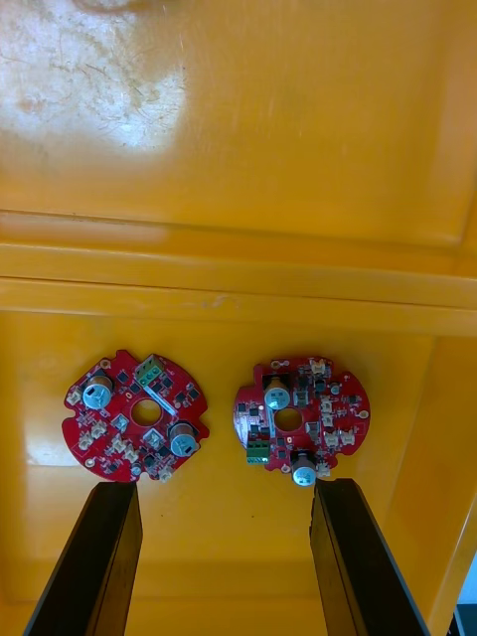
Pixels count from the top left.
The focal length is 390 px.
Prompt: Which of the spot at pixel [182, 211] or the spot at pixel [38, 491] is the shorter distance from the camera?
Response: The spot at pixel [182, 211].

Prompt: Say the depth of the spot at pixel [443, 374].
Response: 0.256m.

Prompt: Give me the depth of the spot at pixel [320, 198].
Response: 0.228m.

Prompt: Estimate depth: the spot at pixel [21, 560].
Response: 0.299m.

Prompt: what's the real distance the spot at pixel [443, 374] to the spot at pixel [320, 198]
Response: 0.142m.

